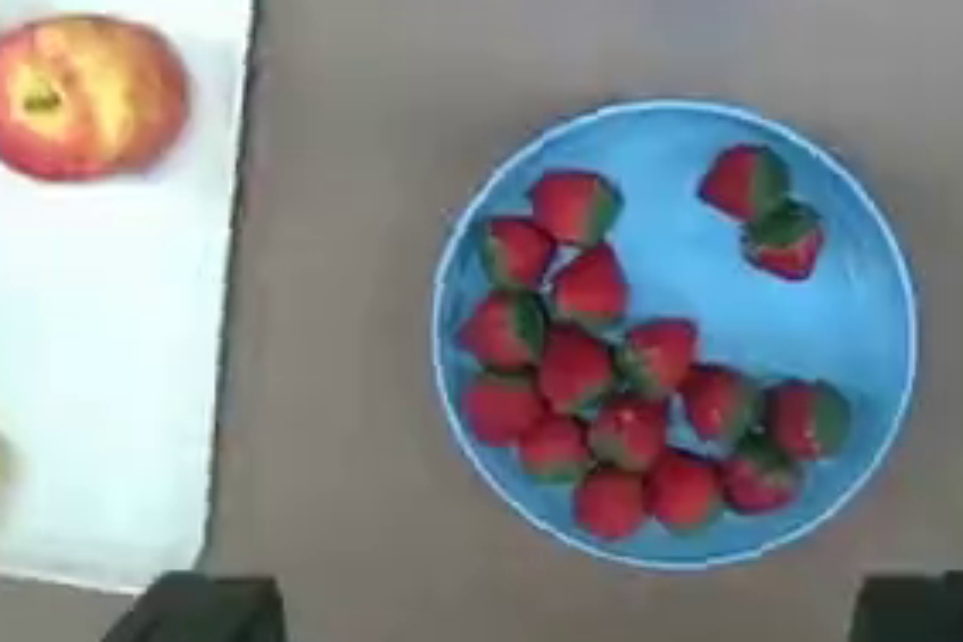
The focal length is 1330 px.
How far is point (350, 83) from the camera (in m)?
0.553
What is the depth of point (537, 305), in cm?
54.6
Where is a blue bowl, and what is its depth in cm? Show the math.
Position in the image: (664, 192)
Endpoints: (435, 336), (916, 336)
Size in pixels = 916 − 435 = 481 px
Physical size ≈ 19.8 cm
Distance from the camera = focal length × physical size ÷ size in pixels = 1330 × 19.8 ÷ 481 = 54.7 cm
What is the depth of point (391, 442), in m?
0.580
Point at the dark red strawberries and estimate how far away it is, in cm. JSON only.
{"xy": [585, 370], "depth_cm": 53.9}
